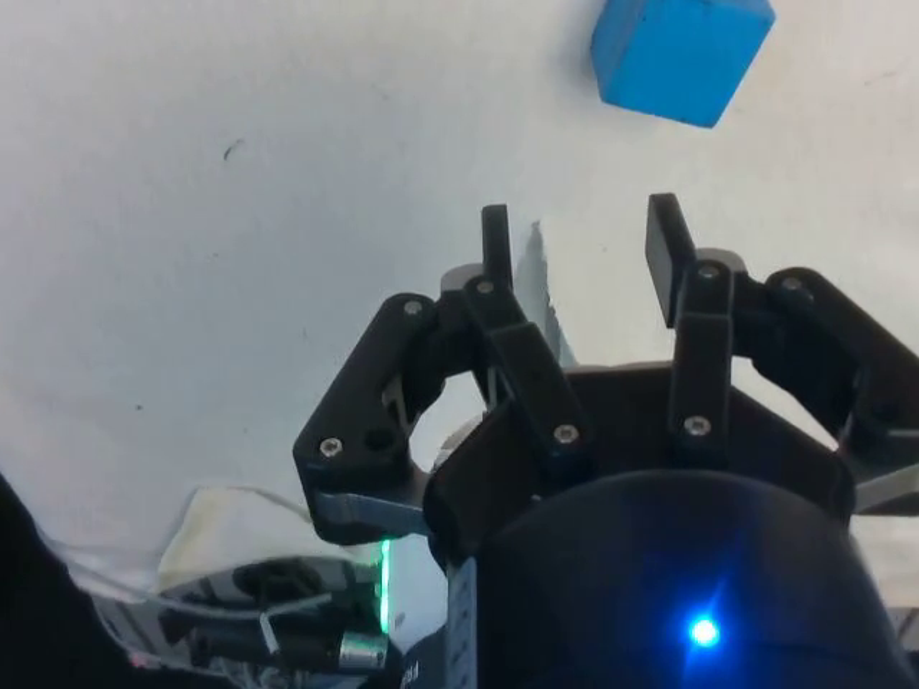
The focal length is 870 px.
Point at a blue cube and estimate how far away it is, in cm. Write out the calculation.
Location: (678, 56)
Edge pixels: (592, 63), (751, 63)
Span in pixels = 751 - 592 = 159 px
Real span: about 6.3 cm
Depth = focal length * real span / span in pixels = 870 * 6.3 / 159 = 34.5 cm
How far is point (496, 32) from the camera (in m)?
0.377
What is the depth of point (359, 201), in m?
0.441
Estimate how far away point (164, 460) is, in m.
0.600
